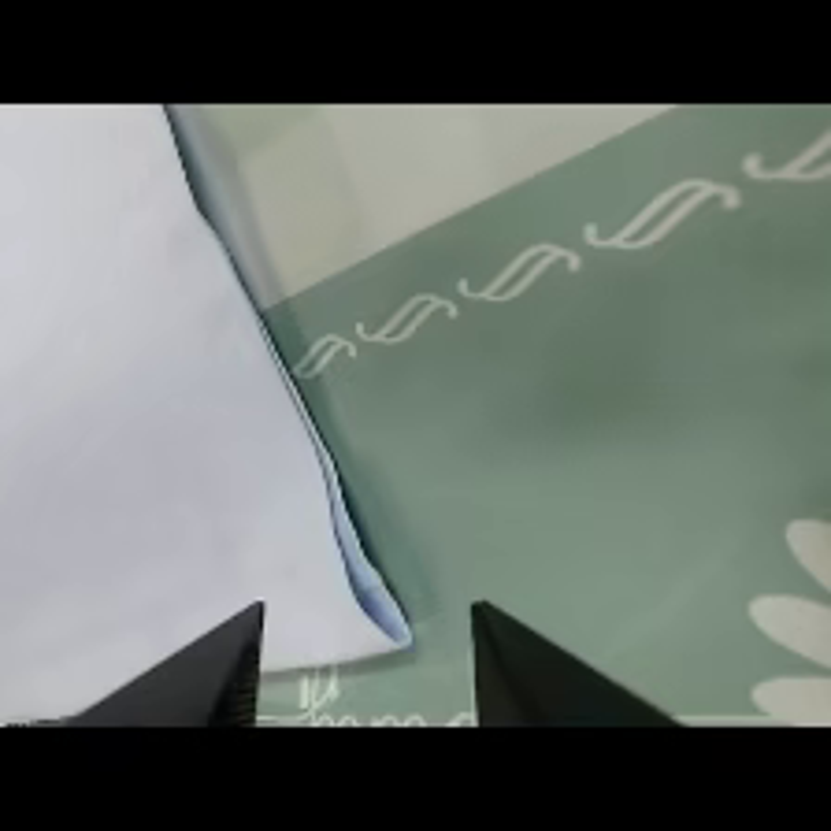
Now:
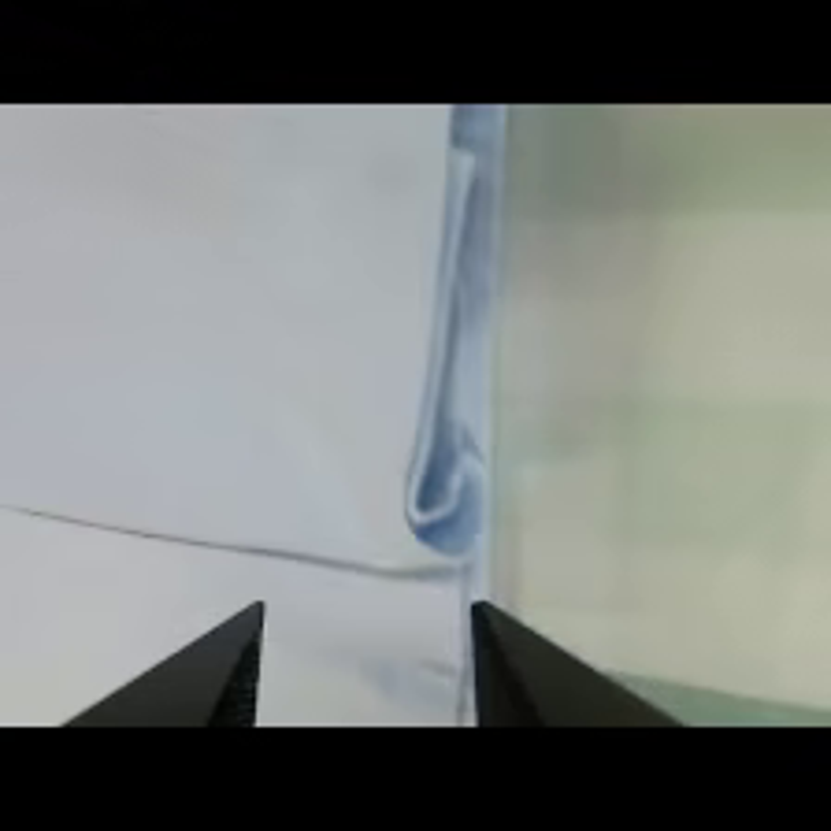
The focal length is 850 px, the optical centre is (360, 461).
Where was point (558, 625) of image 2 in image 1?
[462, 170]
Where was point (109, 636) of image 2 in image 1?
[131, 464]
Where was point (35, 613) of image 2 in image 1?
[76, 469]
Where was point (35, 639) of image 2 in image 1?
[81, 503]
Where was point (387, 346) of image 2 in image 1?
out of view
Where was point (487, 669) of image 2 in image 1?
on the gripper
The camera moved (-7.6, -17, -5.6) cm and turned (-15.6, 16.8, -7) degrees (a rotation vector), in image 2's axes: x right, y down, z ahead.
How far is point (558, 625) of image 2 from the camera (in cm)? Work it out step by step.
Same point in image 1: (462, 170)
Lens distortion: small
Corrected for the turn = (462, 170) rotated by (15.6, -16.8, 7) degrees = (262, -123)
Shift in y = -123 - 625 = -748 px
Pixels from centre = -123 - 461 = -584 px
Depth = (focal length · move down - pixels from centre · move ahead) / shift = (850 · (-17) - (-584) · (-5.6)) / (-748) = (-14450 - 3270.4) / (-748) = -17720.4 / (-748) = 23.7 cm
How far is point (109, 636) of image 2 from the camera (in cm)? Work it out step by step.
Same point in image 1: (131, 464)
Lens distortion: small
Corrected for the turn = (131, 464) rotated by (15.6, -16.8, 7) degrees = (-171, 158)
Shift in y = 158 - 636 = -478 px
Pixels from centre = 158 - 461 = -303 px
Depth = (focal length · move down - pixels from centre · move ahead) / shift = (850 · (-17) - (-303) · (-5.6)) / (-478) = (-14450 - 1696.8) / (-478) = -16146.8 / (-478) = 33.8 cm
